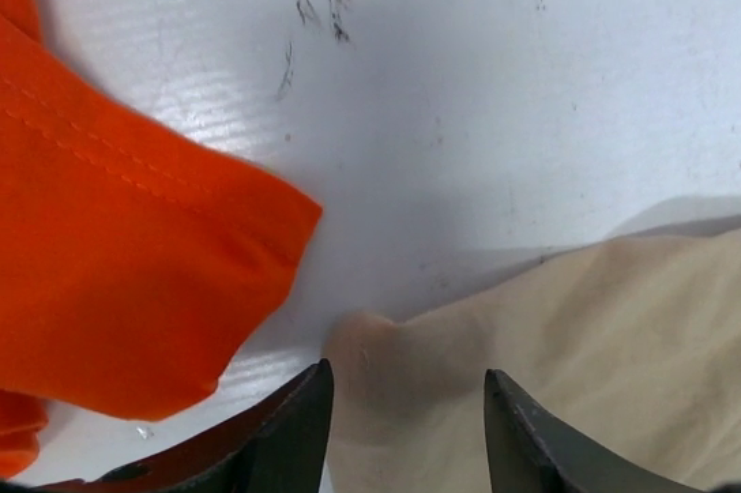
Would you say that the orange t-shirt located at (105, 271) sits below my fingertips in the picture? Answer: no
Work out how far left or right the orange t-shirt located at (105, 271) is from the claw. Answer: left 7.1cm
